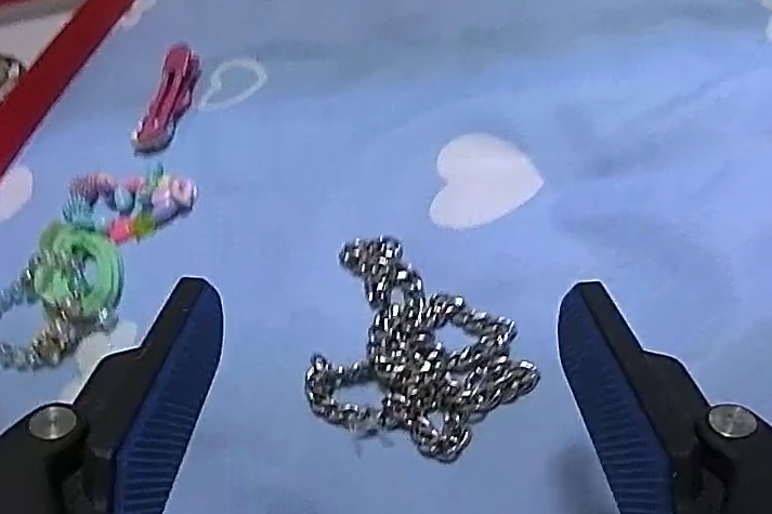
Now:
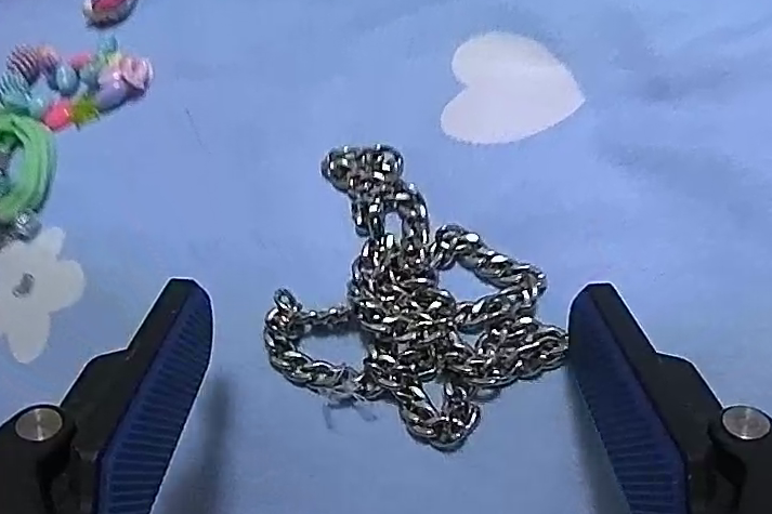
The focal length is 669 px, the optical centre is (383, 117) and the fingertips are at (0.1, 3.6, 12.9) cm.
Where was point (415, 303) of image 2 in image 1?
[418, 355]
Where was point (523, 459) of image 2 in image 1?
[507, 466]
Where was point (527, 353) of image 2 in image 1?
[503, 383]
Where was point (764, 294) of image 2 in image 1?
[690, 323]
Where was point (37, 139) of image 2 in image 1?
[106, 250]
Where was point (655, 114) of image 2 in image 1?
[600, 187]
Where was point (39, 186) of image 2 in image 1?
[113, 288]
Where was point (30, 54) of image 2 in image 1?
[89, 180]
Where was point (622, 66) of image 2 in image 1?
[573, 151]
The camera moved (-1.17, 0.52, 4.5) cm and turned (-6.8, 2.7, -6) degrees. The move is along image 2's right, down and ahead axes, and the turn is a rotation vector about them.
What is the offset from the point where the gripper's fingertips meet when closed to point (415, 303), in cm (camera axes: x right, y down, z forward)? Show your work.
In image 1: (418, 355)
Lens distortion: small
Without the rotation = (418, 355) rotated by (6.8, -2.7, 6) degrees = (366, 269)
Shift in x = 366 - 415 = -49 px
Pixels from centre = 366 - 383 = -17 px
Depth = (focal length * move right - pixels from centre * move ahead) / shift = (669 * (-1.17) - (-17) * 4.5) / (-49) = (-782.73 - (-76.5)) / (-49) = -706.23 / (-49) = 14.4 cm
Right of the camera = (x - centre x) * depth / focal length = (415 - 383) * 14.4 / 669 = 0.7 cm
Down from the camera = (y - centre y) * depth / focal length = (303 - 117) * 14.4 / 669 = 4.0 cm
From the fingertips = (right, down, depth) - fingertips = (0.7, 4.0, 14.4) - (0.1, 3.6, 12.9) = (0.6, 0.4, 1.5) cm
Would closing now pinch that exact spot? maybe
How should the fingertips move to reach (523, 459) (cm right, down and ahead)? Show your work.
In image 1: (507, 466)
Lens distortion: significant, but it mostly cancels in the depth
Without the rotation = (507, 466) rotated by (6.8, -2.7, 6) degrees = (438, 377)
Shift in x = 438 - 523 = -85 px
Pixels from centre = 438 - 383 = 55 px
Depth = (focal length * move right - pixels from centre * move ahead) / shift = (669 * (-1.17) - 55 * 4.5) / (-85) = (-782.73 - 247.5) / (-85) = -1030.23 / (-85) = 12.1 cm
Right of the camera ~ 2.8 cm
Down from the camera ~ 7.0 cm
From the fingertips = (right, down, depth) - fingertips = (2.8, 7.0, 12.1) - (0.1, 3.6, 12.9) = (2.7, 3.4, -0.8) cm
Would closing now pinch that exact spot? no
